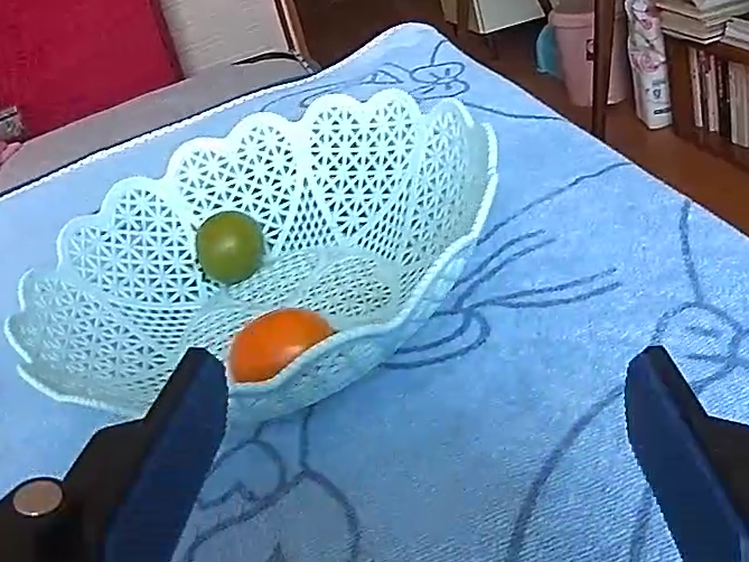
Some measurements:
What's the grasp width for the green tomato?
Answer: approximately 0.034 meters
How far apart are the green tomato near (230, 245) and the basket near (317, 156) in real space, point to point?
Answer: approximately 0.071 meters
